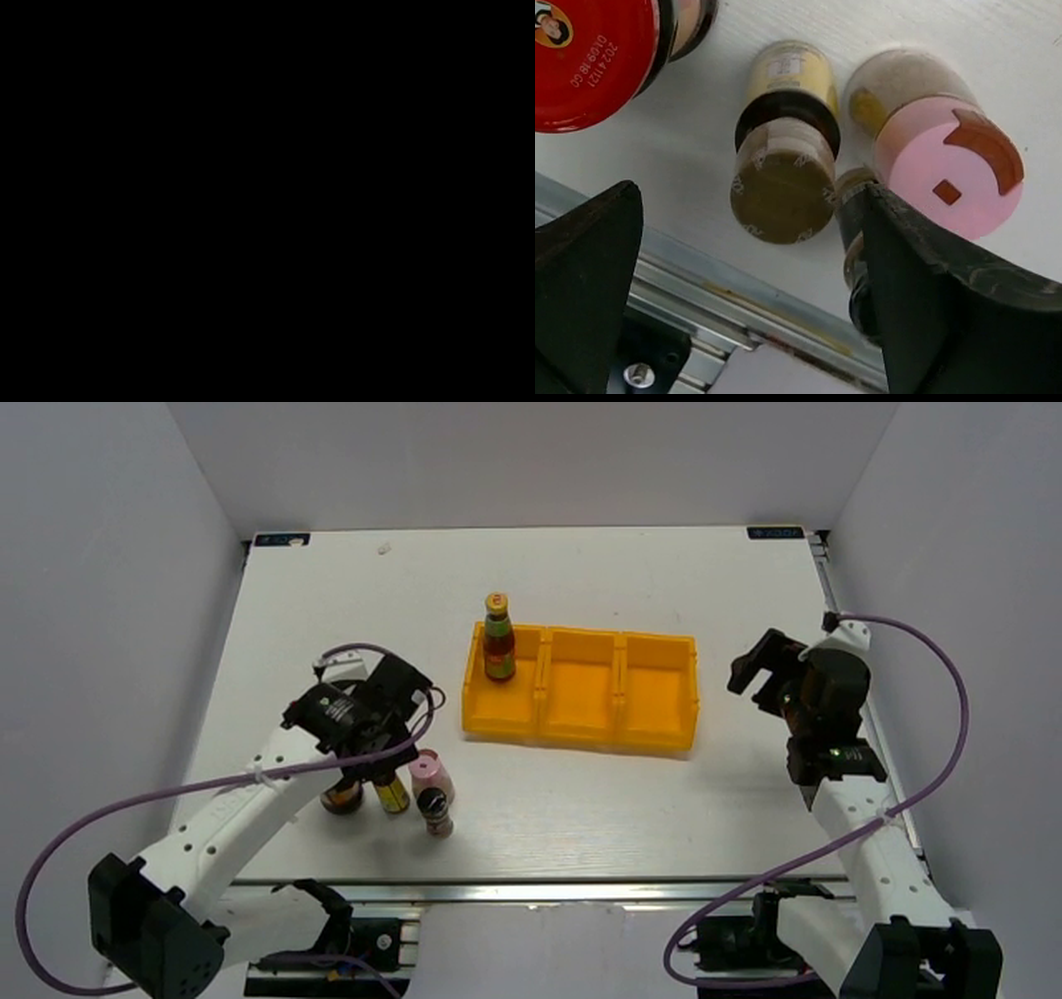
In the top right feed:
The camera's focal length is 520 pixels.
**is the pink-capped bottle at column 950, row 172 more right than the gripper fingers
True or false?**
true

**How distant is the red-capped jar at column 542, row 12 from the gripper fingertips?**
7.6 centimetres

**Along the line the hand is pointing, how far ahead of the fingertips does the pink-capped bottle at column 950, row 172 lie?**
2.2 centimetres

